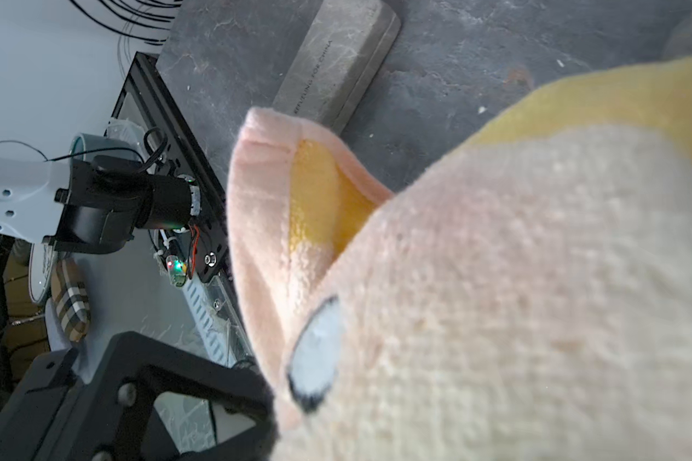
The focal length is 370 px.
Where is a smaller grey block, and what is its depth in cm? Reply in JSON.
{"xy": [352, 33], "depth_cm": 30.1}
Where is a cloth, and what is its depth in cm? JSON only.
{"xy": [600, 330], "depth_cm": 4.6}
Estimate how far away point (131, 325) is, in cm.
56.4
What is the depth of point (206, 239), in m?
0.44
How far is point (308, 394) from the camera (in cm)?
6.1
